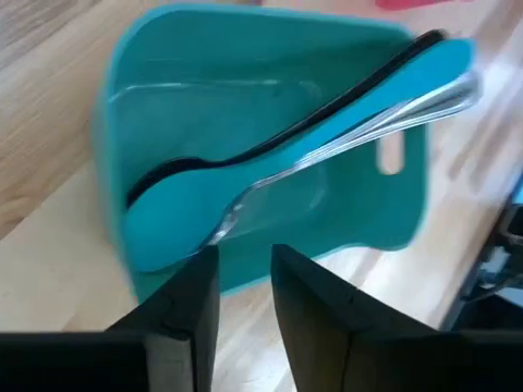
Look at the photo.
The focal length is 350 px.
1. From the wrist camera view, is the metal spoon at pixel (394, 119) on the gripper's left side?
No
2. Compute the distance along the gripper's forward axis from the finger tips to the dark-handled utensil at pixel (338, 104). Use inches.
2.6 inches
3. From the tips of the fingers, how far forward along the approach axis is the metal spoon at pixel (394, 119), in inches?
2.7 inches
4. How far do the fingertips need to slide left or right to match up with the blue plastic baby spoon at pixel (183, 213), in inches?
1.0 inches to the left
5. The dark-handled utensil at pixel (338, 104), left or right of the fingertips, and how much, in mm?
44 millimeters to the right
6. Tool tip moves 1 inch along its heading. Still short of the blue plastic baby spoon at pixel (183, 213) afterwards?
Yes
